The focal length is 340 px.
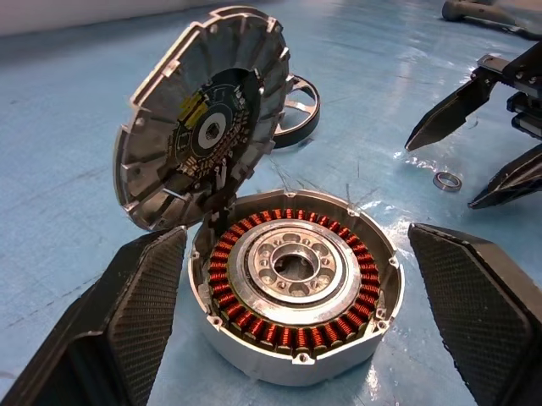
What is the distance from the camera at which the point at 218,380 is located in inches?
5.15

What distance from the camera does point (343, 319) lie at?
0.424 feet

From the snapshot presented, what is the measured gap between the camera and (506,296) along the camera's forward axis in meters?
0.064

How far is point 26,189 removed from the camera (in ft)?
0.679

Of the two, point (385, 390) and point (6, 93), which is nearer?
point (385, 390)

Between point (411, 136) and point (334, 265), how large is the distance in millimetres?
158

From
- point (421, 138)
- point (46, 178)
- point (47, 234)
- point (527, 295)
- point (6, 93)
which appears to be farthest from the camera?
point (6, 93)

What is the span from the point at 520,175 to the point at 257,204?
6.11 inches

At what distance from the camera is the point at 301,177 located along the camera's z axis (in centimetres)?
23.6

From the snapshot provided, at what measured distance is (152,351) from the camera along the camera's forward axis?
7.7 centimetres

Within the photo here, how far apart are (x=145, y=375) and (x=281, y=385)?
0.245 ft

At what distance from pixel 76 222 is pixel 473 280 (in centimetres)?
19.3

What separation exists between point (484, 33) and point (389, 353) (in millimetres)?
692

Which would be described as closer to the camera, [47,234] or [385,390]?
[385,390]

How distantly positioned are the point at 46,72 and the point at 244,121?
32.8cm

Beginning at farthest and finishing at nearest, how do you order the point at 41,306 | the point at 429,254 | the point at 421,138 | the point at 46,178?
the point at 421,138
the point at 46,178
the point at 41,306
the point at 429,254

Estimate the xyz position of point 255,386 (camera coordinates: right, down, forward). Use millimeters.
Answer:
(-7, 71, 130)

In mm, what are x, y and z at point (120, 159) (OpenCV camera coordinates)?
(-41, -12, 89)

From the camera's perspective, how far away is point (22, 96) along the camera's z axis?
0.302 metres

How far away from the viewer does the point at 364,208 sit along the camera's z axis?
217 mm

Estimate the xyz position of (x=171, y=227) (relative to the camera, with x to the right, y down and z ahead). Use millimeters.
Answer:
(-39, 8, 129)

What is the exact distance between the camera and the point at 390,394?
0.431ft

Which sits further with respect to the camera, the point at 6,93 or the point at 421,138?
the point at 6,93
